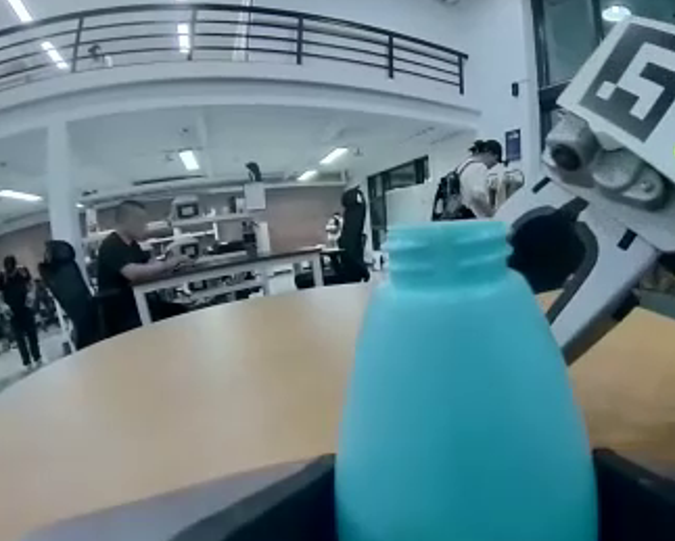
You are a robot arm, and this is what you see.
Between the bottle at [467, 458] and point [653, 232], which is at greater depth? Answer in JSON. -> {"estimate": "point [653, 232]"}
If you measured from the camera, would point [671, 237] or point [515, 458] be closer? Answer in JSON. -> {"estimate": "point [515, 458]"}
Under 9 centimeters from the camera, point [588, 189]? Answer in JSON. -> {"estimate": false}
